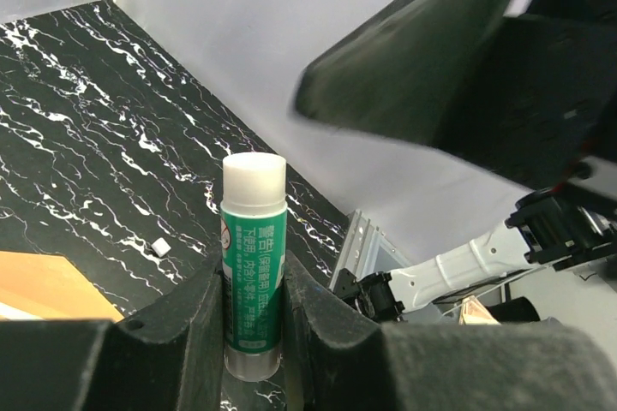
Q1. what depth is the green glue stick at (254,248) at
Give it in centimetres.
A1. Estimated at 10.5 centimetres.

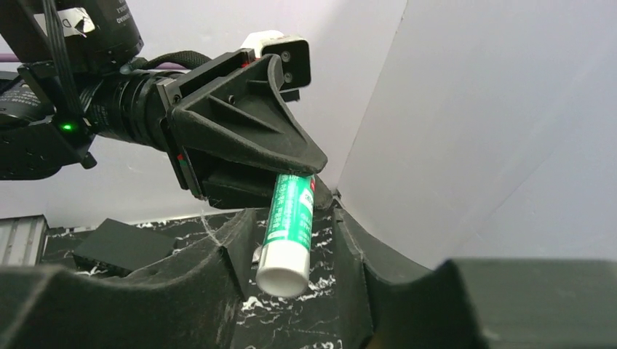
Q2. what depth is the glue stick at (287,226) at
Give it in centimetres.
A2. Estimated at 12.6 centimetres.

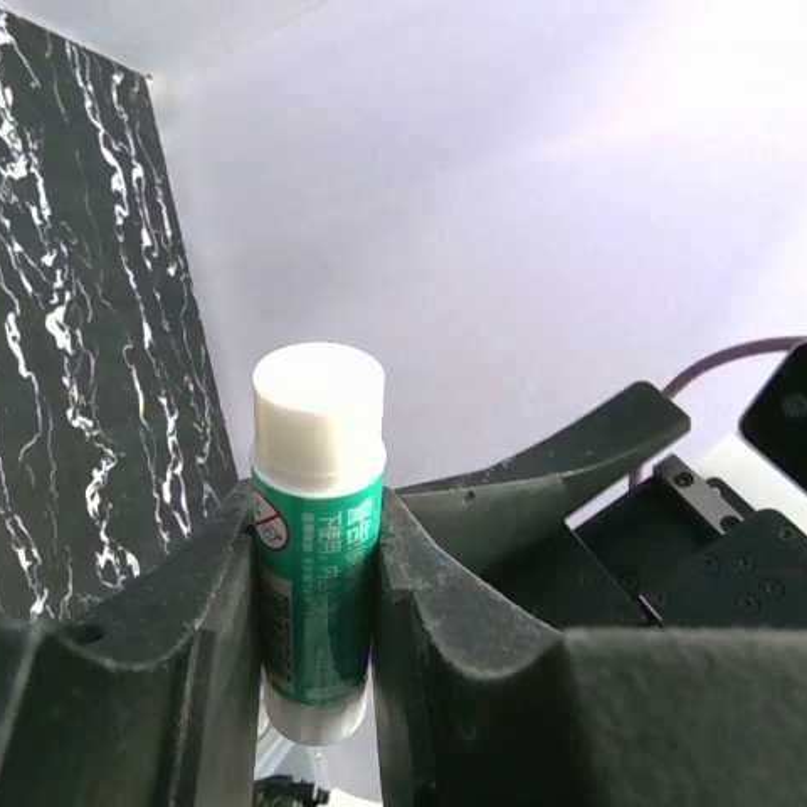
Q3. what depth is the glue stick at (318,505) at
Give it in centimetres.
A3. Estimated at 9.9 centimetres.

